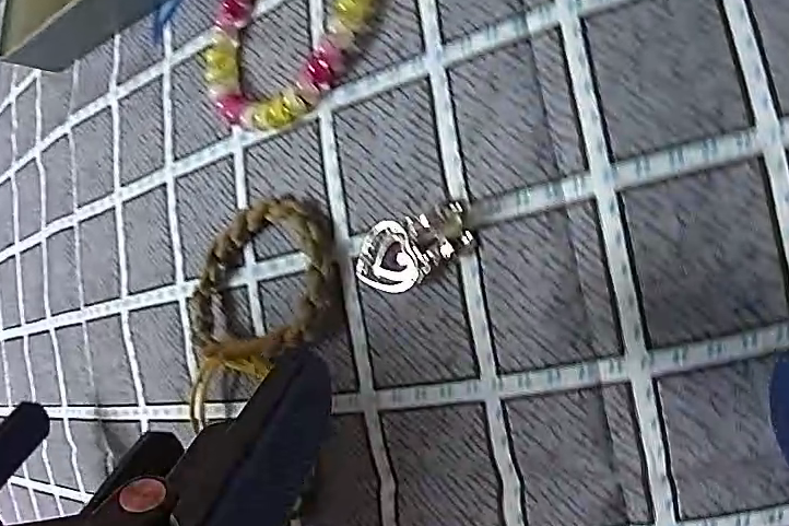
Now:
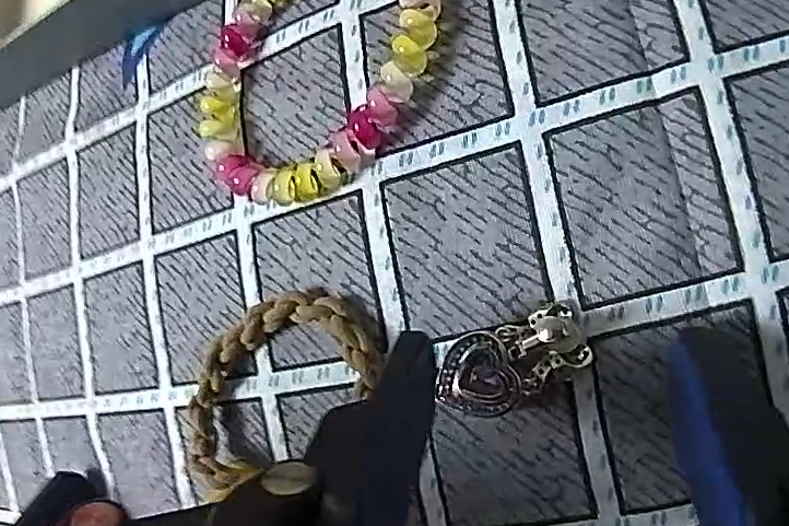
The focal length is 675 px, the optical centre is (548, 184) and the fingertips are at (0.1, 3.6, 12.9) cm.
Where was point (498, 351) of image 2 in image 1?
[407, 239]
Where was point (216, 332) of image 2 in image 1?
[215, 235]
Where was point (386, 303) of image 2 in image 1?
[334, 203]
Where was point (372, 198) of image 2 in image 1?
[326, 123]
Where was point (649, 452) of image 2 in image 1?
[516, 322]
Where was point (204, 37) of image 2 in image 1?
[212, 4]
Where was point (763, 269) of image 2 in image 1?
[605, 171]
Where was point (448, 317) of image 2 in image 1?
[375, 213]
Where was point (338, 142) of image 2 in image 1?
[303, 81]
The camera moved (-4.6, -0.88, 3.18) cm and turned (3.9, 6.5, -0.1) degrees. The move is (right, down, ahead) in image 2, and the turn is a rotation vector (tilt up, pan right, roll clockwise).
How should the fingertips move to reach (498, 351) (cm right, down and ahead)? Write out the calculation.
Same point in image 1: (407, 239)
Lens distortion: small
Corrected for the turn = (407, 239) rotated by (-3.9, -6.5, 0.1) degrees = (323, 288)
Disparity in x = 323 − 498 = -175 px
Pixels from centre = 323 − 548 = -225 px
Depth = (focal length × move right − pixels from centre × move ahead) ÷ disparity = (675 × (-4.6) − (-225) × 3.18) ÷ (-175) = (-3105 − (-715.5)) ÷ (-175) = -2389.5 ÷ (-175) = 13.7 cm
Right of the camera = (x − centre x) × depth ÷ focal length = (498 − 548) × 13.7 ÷ 675 = -1.0 cm
Down from the camera = (y − centre y) × depth ÷ focal length = (351 − 184) × 13.7 ÷ 675 = 3.4 cm
From the fingertips = (right, down, depth) − fingertips = (-1.0, 3.4, 13.7) − (0.1, 3.6, 12.9) = (-1.1, -0.2, 0.8) cm
Would closing now pinch that exact spot? maybe
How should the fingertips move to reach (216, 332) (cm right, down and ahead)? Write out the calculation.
Same point in image 1: (215, 235)
Lens distortion: noticeable, but triangulation still works here
Corrected for the turn = (215, 235) rotated by (-3.9, -6.5, 0.1) degrees = (110, 286)
Disparity in x = 110 − 216 = -106 px
Pixels from centre = 110 − 548 = -438 px
Depth = (focal length × move right − pixels from centre × move ahead) ÷ disparity = (675 × (-4.6) − (-438) × 3.18) ÷ (-106) = (-3105 − (-1392.84)) ÷ (-106) = -1712.16 ÷ (-106) = 16.2 cm
Right of the camera ≈ -8.9 cm
Down from the camera ≈ 3.9 cm
From the fingertips = (right, down, depth) − fingertips = (-8.9, 3.9, 16.2) − (0.1, 3.6, 12.9) = (-9.0, 0.3, 3.3) cm
Would closing now pinch that exact spot? no
